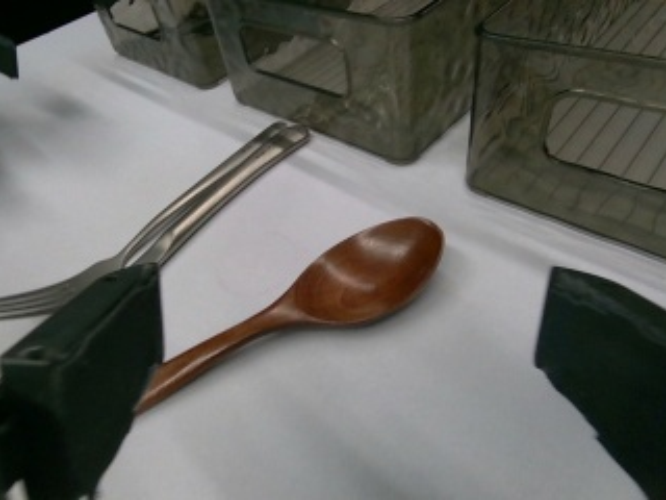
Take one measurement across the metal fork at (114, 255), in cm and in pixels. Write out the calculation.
True size ≈ 18.1 cm
Edge pixels: (10, 318), (307, 141)
Size in pixels = √((307 − 10)² + (318 − 141)²) = 346 px
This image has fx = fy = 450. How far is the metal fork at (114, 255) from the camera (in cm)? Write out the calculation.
Distance from the camera = focal length × true size / size in pixels = 450 × 18.1 / 346 = 23.5 cm
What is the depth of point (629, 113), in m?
0.237
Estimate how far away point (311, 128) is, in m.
0.275
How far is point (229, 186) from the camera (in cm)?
25.0
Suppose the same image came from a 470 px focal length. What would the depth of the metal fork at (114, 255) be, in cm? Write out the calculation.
Distance from the camera = focal length × true size / size in pixels = 470 × 18.1 / 346 = 24.6 cm
